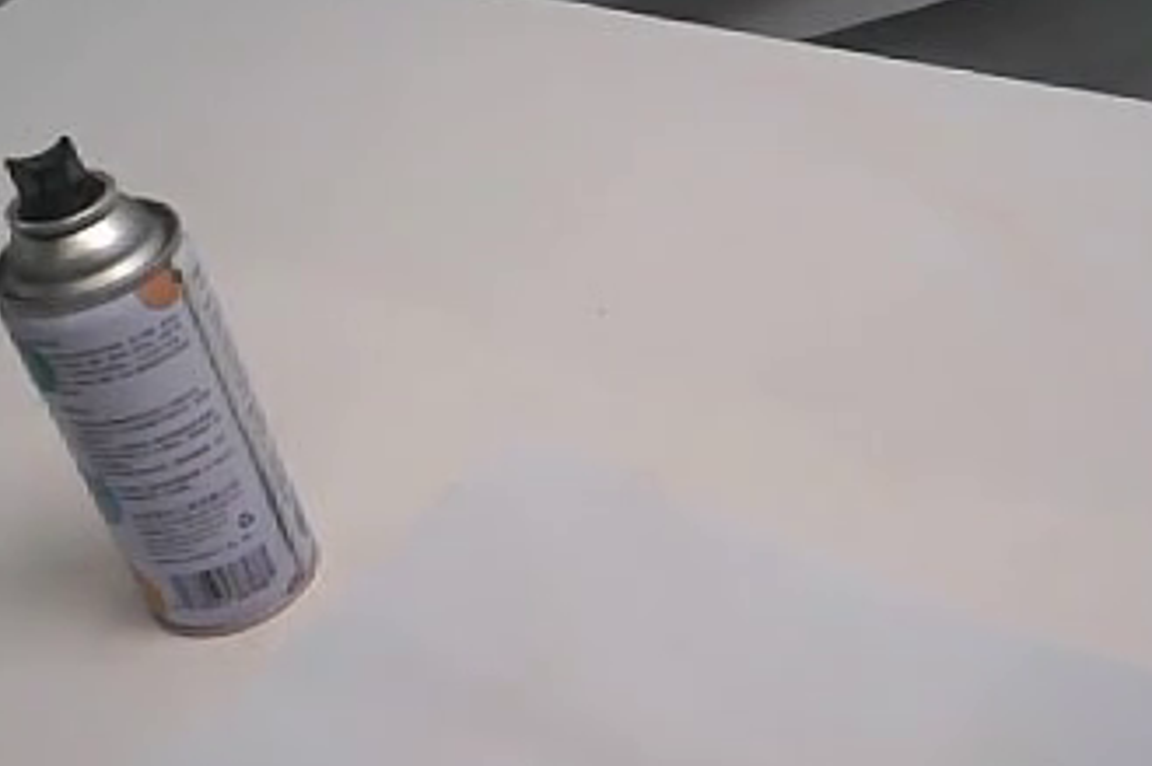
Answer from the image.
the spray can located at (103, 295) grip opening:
5.6cm.
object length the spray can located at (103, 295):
16.5cm.
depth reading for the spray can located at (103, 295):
48.2cm.
